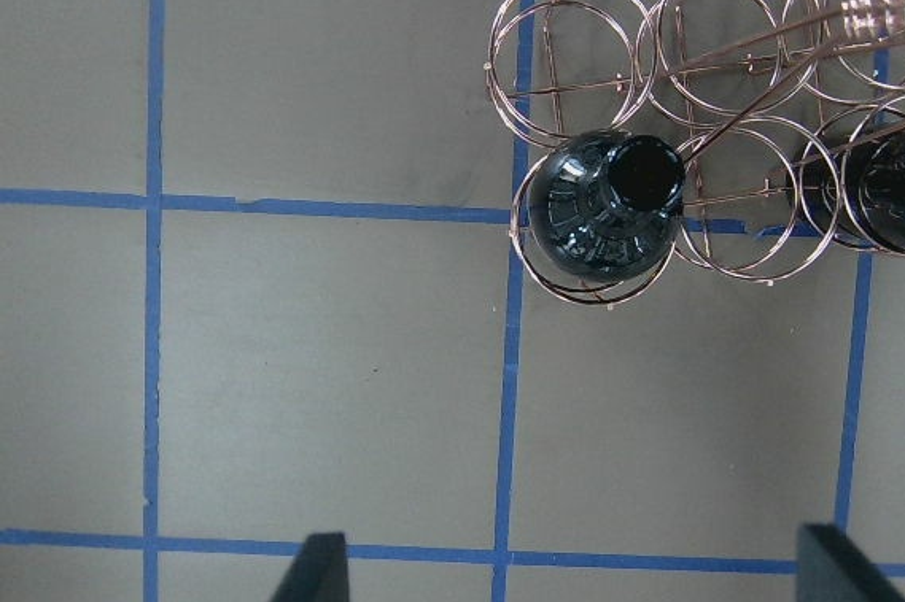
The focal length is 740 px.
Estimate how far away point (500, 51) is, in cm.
48.6
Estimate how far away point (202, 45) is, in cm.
48.2
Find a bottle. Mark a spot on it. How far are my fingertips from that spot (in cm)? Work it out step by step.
Where the fingertips would meet: pixel (568, 544), depth: about 16.0 cm
Bottle: pixel (606, 194), depth: about 24.5 cm
Forward = object depth - fingertip depth = 24.5 - 16.0 = 8.5 cm
Right of the fingertips: about 1.9 cm
Down from the fingertips: about -8.5 cm
Distance = sqrt(forward^2 + right^2 + down^2) = sqrt(8.5^2 + 1.9^2 + (-8.5)^2) = 12.2 cm
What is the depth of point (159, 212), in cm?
49.1
